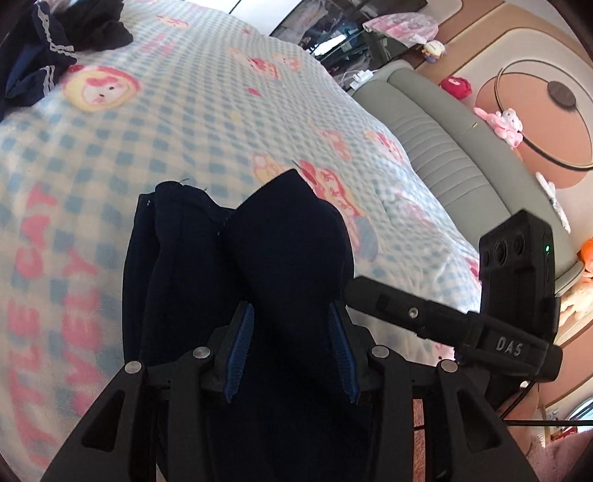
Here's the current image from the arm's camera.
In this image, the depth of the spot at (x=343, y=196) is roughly 15.5 inches.
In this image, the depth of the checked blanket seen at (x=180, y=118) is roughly 8.6 inches.
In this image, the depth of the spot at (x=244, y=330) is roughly 3.6 inches.
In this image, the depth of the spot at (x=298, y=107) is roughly 22.5 inches.
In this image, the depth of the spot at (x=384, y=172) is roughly 24.4 inches.
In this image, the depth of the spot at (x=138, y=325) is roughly 3.7 inches.
